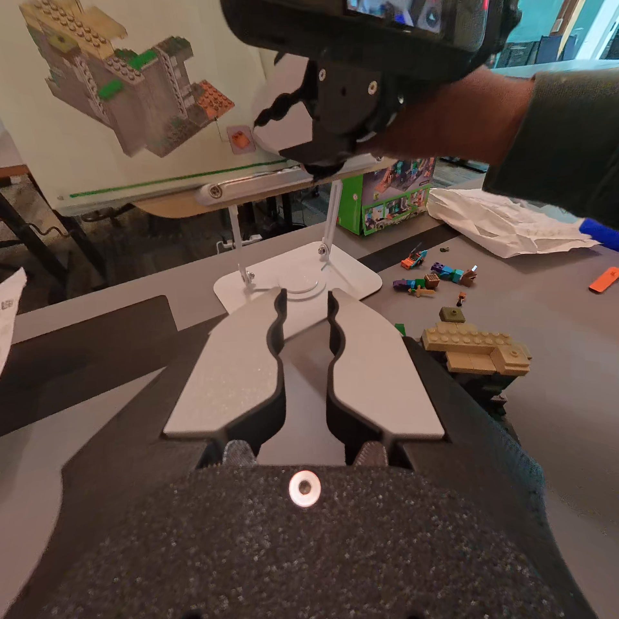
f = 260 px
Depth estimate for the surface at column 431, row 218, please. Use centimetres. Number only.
55.2
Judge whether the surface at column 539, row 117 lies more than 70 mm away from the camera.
yes
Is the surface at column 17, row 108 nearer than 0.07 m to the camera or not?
no
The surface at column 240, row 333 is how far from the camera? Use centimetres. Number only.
9.4
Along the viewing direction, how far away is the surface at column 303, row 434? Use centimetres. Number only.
24.8
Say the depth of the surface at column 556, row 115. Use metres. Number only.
0.136
